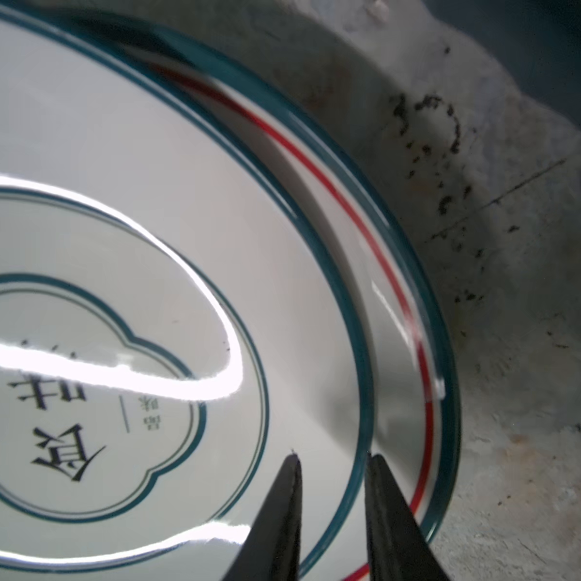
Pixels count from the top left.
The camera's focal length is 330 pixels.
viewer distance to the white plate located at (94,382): 11 centimetres.
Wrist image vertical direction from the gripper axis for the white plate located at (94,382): Up.
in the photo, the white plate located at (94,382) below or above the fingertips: Above.
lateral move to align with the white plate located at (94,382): Left: 8 centimetres.
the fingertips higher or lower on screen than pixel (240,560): Higher.
